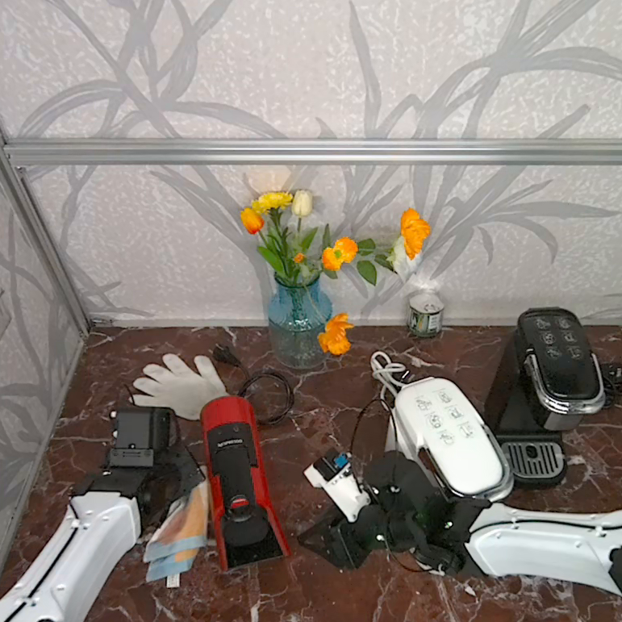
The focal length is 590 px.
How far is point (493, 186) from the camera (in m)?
1.044
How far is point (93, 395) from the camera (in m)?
1.124
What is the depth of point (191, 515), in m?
0.791
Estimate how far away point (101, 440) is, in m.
1.056
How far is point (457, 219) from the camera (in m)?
1.091
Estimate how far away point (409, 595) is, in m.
0.884
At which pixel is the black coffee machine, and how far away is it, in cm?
(543, 381), 84.4 cm
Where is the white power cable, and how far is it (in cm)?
(386, 369), 111.2 cm
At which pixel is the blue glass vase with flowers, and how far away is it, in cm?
(302, 328), 107.8 cm
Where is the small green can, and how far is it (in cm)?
(426, 312), 118.0 cm
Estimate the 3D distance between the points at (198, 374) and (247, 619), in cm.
47.5
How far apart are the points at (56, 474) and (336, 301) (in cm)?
61.6
